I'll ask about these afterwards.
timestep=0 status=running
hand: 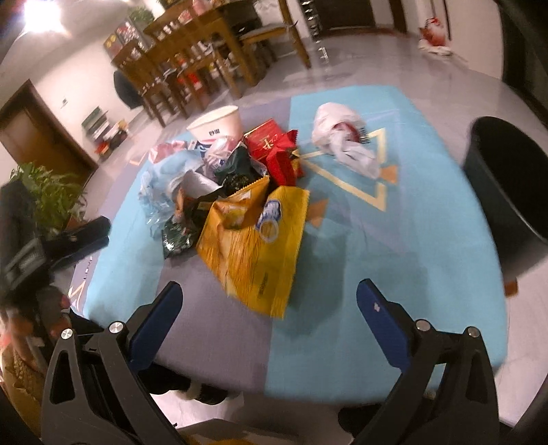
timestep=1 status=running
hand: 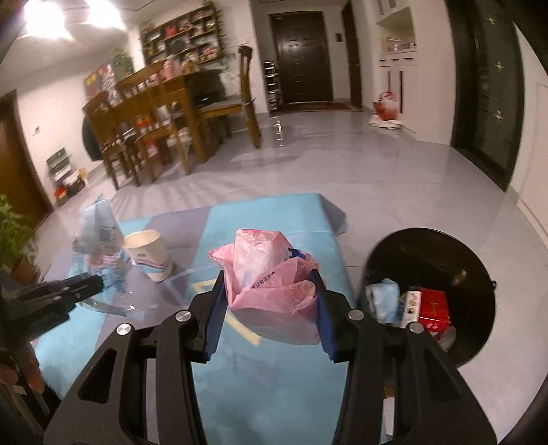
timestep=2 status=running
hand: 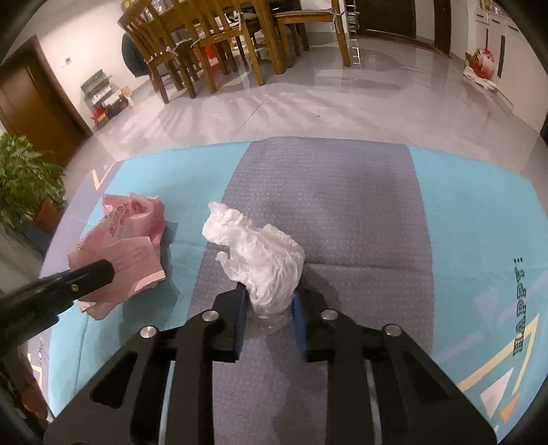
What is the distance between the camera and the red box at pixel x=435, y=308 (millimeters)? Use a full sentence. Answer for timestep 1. The red box at pixel x=435, y=308 is at a depth of 242 mm.
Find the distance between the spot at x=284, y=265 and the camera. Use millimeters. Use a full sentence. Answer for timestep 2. The range from the camera to the spot at x=284, y=265 is 100 mm.
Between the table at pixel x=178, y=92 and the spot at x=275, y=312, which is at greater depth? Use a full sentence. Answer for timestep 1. Of the table at pixel x=178, y=92 and the spot at x=275, y=312, the one with the larger depth is the table at pixel x=178, y=92.
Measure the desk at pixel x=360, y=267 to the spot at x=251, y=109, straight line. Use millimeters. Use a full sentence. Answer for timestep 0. The 3D distance between the desk at pixel x=360, y=267 and the spot at x=251, y=109 comes to 406 mm.
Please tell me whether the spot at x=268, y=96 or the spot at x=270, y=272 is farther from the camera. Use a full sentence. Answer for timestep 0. Between the spot at x=268, y=96 and the spot at x=270, y=272, the one lying at greater depth is the spot at x=268, y=96.
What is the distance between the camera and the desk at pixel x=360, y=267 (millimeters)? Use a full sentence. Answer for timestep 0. The desk at pixel x=360, y=267 appears at a camera distance of 159 mm.
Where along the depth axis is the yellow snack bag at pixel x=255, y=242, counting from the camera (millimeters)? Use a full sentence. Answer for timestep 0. The depth at the yellow snack bag at pixel x=255, y=242 is 151 mm.
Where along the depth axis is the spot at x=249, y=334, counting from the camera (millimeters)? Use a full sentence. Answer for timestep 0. The distance from the camera to the spot at x=249, y=334 is 161 mm.
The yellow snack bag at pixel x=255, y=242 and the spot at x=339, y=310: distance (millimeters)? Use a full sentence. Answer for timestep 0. The actual distance between the yellow snack bag at pixel x=255, y=242 and the spot at x=339, y=310 is close to 83 mm.
